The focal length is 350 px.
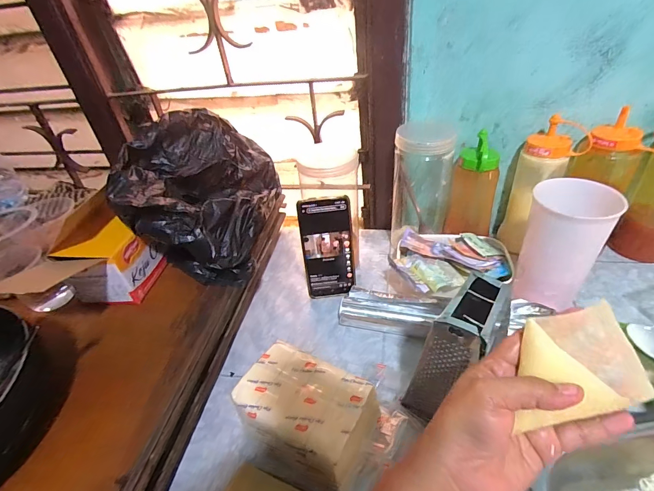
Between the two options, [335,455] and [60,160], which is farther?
[60,160]

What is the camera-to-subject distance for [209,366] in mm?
443

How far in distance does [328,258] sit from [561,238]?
1.001 ft

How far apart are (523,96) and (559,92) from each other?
0.156 feet

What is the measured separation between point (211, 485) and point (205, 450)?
0.039m

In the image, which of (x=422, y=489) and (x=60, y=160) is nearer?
(x=422, y=489)

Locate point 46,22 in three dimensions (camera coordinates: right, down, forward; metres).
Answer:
(-0.449, -0.356, 0.560)

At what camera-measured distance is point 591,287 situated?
54.0cm

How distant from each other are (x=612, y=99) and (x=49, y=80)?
3.712 ft

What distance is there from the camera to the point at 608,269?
0.566 m

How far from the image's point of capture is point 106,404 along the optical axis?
0.363 meters

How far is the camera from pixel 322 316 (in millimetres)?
541

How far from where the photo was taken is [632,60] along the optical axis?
47.3 cm

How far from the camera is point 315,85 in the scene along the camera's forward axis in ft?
2.057

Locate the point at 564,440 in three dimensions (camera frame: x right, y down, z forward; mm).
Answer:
(161, 132, 236)

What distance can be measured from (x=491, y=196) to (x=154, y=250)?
1.748ft

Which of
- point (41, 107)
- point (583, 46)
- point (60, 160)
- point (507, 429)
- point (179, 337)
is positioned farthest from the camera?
point (60, 160)

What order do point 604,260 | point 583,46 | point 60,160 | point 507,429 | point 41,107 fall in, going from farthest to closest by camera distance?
point 60,160
point 41,107
point 604,260
point 583,46
point 507,429

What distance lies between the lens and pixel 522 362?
9.71 inches

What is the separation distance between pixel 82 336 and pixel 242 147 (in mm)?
374

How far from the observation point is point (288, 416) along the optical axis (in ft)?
1.134

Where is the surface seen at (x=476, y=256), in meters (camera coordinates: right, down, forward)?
(0.219, 0.017, 0.512)
